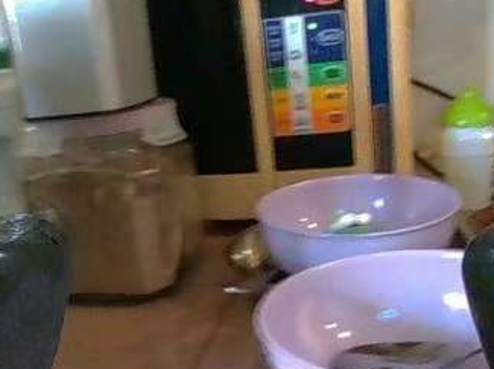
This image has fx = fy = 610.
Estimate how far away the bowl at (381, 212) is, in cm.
43.5
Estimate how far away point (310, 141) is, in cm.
53.3
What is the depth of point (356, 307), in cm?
33.3
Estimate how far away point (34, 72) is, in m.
0.429
